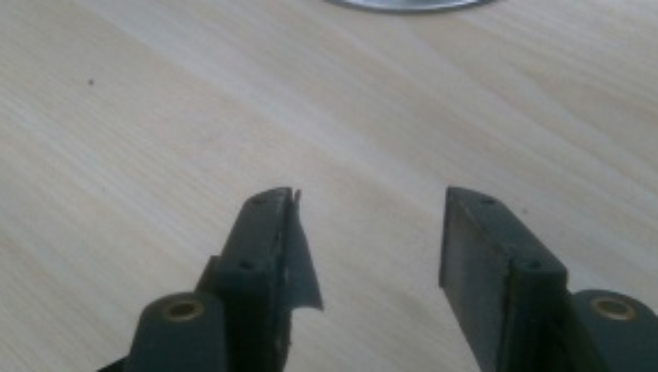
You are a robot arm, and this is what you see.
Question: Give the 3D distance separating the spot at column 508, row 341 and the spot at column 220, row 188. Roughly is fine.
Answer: Taking depth into account, the spot at column 508, row 341 and the spot at column 220, row 188 are 111 millimetres apart.

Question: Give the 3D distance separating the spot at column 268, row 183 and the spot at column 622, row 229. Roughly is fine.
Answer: Taking depth into account, the spot at column 268, row 183 and the spot at column 622, row 229 are 109 millimetres apart.

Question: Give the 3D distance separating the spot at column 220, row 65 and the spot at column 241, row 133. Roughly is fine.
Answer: Taking depth into account, the spot at column 220, row 65 and the spot at column 241, row 133 are 30 millimetres apart.

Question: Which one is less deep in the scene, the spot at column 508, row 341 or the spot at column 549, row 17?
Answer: Depth-wise, of the spot at column 508, row 341 and the spot at column 549, row 17, the nearer is the spot at column 508, row 341.

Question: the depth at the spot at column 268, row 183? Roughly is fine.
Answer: The depth at the spot at column 268, row 183 is 162 millimetres.

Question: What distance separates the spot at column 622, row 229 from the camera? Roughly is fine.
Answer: In camera coordinates, the spot at column 622, row 229 has a depth of 148 millimetres.

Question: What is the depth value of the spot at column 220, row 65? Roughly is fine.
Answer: The range from the camera to the spot at column 220, row 65 is 180 millimetres.

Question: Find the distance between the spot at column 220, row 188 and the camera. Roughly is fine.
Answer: The image puts the spot at column 220, row 188 at a depth of 163 millimetres.

